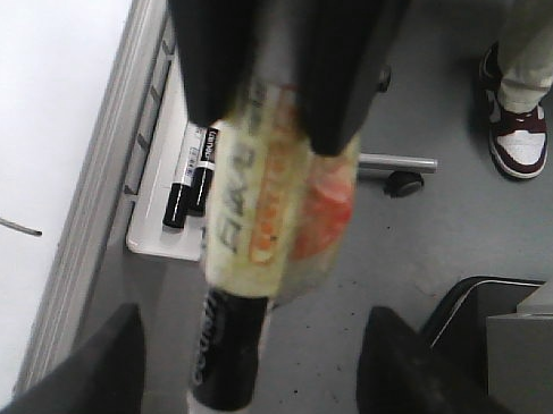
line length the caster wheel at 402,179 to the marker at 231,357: 102.8 centimeters
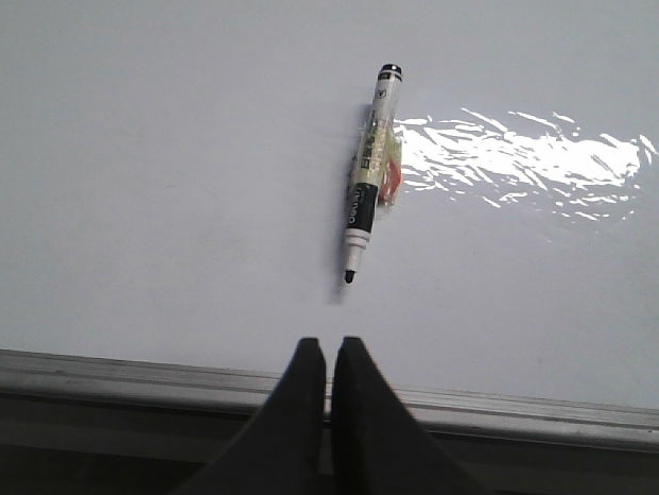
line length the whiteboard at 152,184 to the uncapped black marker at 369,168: 13.1 centimeters
